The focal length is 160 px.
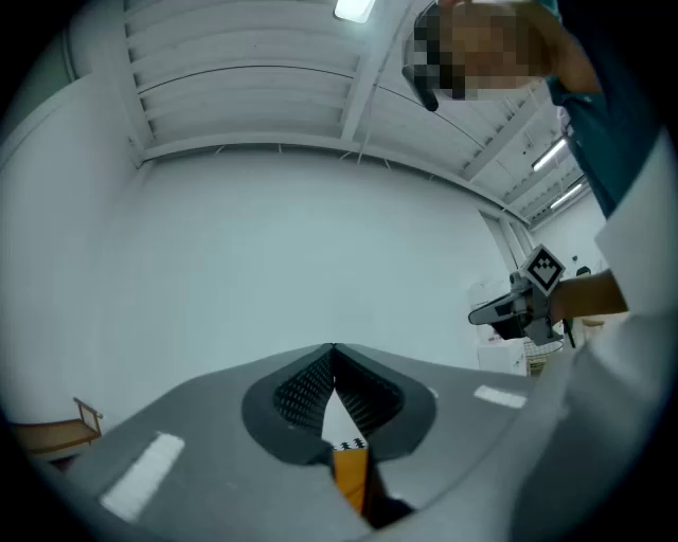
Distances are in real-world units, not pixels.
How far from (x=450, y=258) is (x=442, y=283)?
306 mm

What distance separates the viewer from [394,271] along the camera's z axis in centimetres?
103.1

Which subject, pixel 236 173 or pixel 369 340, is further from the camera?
pixel 236 173

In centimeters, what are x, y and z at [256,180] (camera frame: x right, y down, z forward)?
(-62.3, -68.8, 105.5)

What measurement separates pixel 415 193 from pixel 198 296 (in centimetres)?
197.4

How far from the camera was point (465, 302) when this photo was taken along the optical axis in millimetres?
1112

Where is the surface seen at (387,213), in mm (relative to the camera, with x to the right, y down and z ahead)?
(397, -464, 1233)

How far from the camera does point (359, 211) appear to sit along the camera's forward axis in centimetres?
116.3

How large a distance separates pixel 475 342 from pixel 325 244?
1.40m

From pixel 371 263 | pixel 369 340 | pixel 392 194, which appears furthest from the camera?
pixel 392 194

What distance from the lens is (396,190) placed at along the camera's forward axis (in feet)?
4.62

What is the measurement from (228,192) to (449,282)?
1.82m

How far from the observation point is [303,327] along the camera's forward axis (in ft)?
2.51

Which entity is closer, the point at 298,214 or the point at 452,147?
the point at 298,214

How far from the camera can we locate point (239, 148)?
3.798 ft

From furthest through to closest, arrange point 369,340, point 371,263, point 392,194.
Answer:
point 392,194, point 371,263, point 369,340

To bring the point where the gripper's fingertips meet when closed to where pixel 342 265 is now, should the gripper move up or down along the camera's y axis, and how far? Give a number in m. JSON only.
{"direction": "up", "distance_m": 0.083}

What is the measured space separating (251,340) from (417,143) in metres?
2.31

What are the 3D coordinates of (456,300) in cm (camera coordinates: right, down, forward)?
(92.9, 23.8, 108.9)

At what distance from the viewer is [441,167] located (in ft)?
5.58

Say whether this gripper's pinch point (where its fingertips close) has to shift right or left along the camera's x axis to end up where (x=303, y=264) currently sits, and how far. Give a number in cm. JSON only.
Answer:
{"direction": "left", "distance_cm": 20.6}

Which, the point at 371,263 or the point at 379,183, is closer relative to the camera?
the point at 371,263

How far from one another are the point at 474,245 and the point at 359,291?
1532mm

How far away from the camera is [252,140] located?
102.8 centimetres

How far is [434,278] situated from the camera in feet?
3.62

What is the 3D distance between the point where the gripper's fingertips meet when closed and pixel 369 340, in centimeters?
79.5

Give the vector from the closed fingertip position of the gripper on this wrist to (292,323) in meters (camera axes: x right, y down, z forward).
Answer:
(-0.234, 0.213, 0.649)
